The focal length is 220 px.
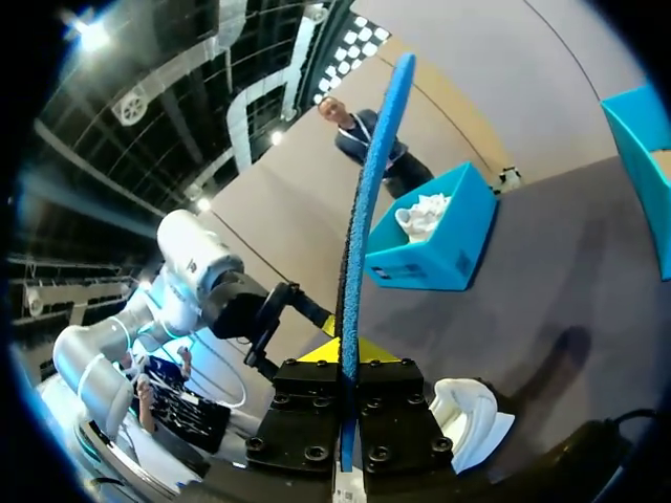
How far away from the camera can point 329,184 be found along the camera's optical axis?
1932mm

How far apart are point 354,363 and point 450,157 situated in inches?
86.29

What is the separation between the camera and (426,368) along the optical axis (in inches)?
13.58

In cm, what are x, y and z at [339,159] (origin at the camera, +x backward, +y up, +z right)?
(-186.9, 89.1, -10.1)

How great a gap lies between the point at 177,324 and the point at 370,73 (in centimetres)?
226.3

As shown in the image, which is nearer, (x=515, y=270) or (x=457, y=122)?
(x=515, y=270)

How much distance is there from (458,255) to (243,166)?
5996 millimetres

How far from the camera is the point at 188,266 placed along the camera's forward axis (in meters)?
0.257

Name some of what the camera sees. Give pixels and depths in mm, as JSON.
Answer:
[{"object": "spare shoe", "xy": [425, 215], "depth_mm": 598}, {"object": "insole", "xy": [362, 231], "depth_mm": 82}]

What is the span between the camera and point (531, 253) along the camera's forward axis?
31.1 cm

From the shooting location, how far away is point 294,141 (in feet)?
5.996

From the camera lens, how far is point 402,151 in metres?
1.373

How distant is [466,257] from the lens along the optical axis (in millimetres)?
413

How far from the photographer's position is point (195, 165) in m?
4.091

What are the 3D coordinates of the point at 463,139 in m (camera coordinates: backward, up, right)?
(-1.710, 1.140, 1.100)

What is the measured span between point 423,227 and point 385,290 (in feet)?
0.754

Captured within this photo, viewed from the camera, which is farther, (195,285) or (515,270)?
(515,270)

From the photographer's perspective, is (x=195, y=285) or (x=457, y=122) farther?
(x=457, y=122)
